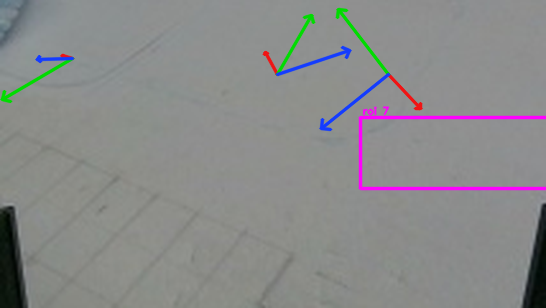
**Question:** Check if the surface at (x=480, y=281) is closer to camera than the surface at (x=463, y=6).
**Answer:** Yes

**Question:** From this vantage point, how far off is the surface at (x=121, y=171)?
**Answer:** The image puts the surface at (x=121, y=171) at a depth of 21.9 cm.

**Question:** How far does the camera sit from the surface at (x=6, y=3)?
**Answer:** The z-distance from the camera to the surface at (x=6, y=3) is 30.3 cm.

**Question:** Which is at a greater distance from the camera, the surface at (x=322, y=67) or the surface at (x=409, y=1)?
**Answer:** Of the surface at (x=322, y=67) and the surface at (x=409, y=1), the one farther from the camera is the surface at (x=409, y=1).

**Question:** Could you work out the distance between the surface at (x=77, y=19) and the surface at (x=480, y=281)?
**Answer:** The actual distance between the surface at (x=77, y=19) and the surface at (x=480, y=281) is close to 25.5 cm.

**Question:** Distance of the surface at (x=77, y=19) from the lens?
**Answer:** In camera coordinates, the surface at (x=77, y=19) has a depth of 31.9 cm.

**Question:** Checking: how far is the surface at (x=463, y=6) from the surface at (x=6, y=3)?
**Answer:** Taking depth into account, the surface at (x=463, y=6) and the surface at (x=6, y=3) are 25.6 cm apart.

